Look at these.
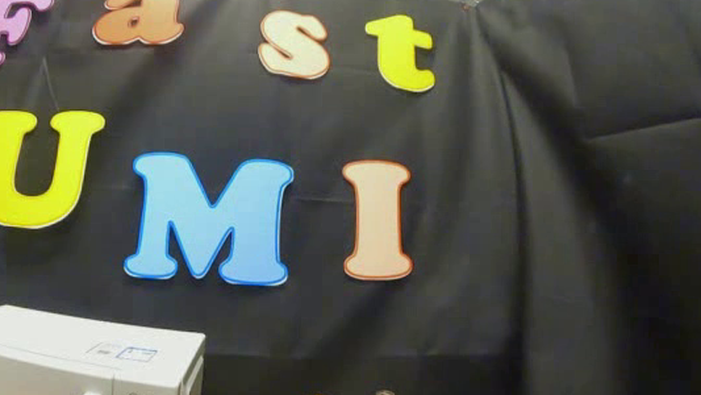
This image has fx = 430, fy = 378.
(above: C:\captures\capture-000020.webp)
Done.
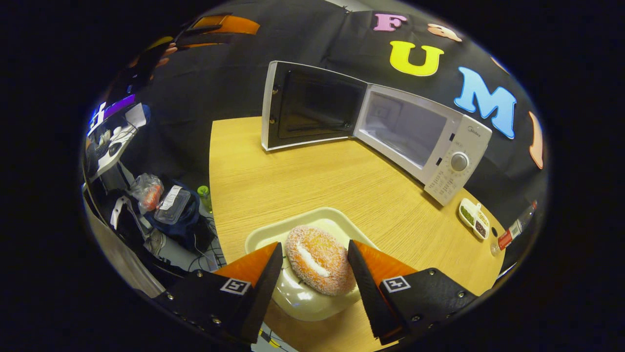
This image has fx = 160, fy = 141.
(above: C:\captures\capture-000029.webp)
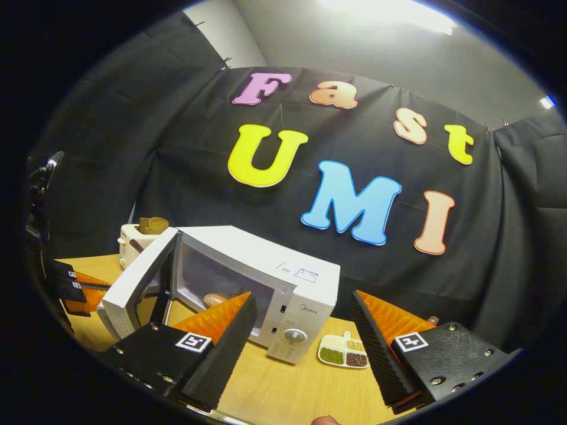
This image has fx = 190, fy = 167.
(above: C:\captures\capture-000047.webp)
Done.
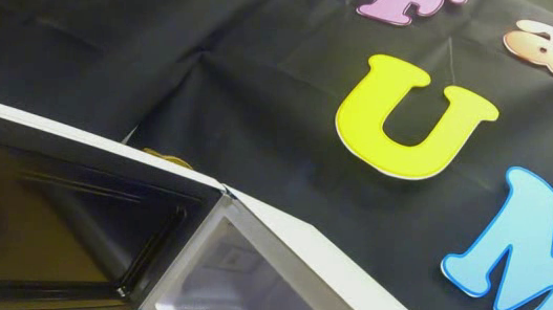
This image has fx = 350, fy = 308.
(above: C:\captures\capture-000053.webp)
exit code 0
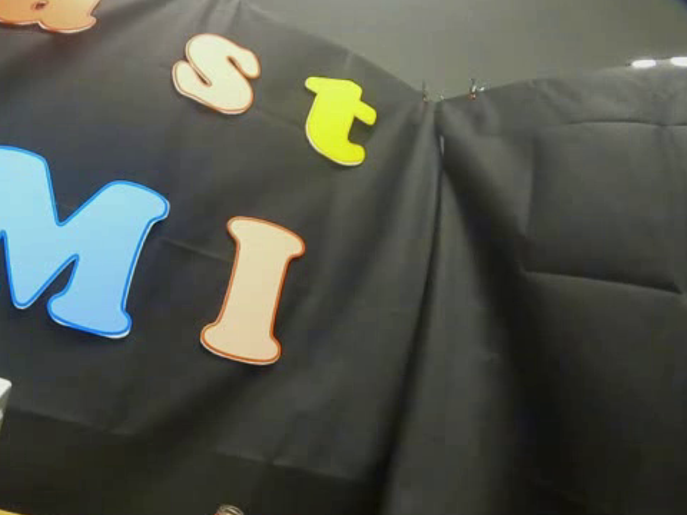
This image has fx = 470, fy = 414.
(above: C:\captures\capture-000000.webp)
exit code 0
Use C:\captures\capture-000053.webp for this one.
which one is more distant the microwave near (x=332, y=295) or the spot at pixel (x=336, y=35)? the spot at pixel (x=336, y=35)
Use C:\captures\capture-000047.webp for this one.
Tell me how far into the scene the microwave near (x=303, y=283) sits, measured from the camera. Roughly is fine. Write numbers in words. thirty-one centimetres
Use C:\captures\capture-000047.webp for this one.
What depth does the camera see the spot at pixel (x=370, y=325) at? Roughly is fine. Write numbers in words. nine centimetres
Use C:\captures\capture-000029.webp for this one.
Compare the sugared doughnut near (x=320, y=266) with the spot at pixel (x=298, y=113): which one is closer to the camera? the sugared doughnut near (x=320, y=266)
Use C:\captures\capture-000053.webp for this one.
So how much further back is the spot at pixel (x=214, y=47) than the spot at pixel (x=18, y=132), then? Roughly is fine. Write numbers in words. eighty-four centimetres
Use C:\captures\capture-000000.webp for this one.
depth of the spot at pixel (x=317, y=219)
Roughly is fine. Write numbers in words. ninety centimetres
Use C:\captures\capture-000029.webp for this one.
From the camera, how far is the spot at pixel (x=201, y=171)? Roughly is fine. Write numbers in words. ninety-seven centimetres
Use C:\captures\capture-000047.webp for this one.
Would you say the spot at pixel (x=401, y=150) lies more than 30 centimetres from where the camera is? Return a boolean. true
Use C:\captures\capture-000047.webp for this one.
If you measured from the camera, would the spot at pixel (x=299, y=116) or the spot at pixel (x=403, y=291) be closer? the spot at pixel (x=403, y=291)
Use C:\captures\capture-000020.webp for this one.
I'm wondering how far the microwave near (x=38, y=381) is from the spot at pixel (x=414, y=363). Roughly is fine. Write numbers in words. seventy-five centimetres
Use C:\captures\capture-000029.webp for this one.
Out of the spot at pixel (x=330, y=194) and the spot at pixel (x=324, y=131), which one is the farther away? the spot at pixel (x=324, y=131)
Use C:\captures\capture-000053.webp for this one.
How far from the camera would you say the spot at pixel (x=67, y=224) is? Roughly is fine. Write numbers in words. twenty-four centimetres
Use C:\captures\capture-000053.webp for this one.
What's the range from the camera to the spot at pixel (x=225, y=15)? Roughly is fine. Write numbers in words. one hundred two centimetres
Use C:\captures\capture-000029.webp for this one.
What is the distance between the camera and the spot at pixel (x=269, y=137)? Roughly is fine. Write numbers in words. thirty-four centimetres
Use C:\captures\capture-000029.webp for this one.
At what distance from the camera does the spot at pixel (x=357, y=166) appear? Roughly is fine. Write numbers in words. thirty-nine centimetres
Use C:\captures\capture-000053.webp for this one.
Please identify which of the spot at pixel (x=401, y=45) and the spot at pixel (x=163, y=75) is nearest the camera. the spot at pixel (x=401, y=45)
